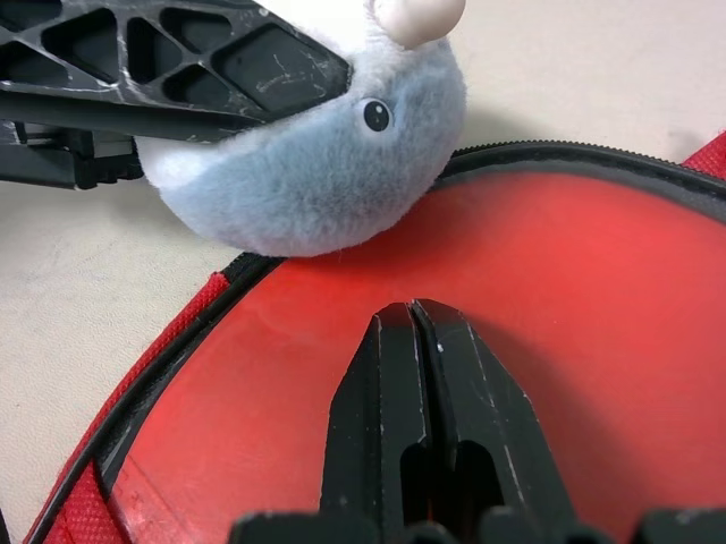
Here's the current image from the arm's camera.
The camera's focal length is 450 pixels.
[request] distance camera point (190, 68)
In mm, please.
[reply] about 76 millimeters
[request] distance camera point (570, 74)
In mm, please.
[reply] about 151 millimeters
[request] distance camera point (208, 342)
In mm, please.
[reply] about 109 millimeters
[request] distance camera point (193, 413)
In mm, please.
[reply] about 101 millimeters
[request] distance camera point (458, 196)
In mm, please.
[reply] about 118 millimeters
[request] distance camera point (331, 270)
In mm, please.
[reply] about 113 millimeters
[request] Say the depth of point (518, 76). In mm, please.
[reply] about 155 millimeters
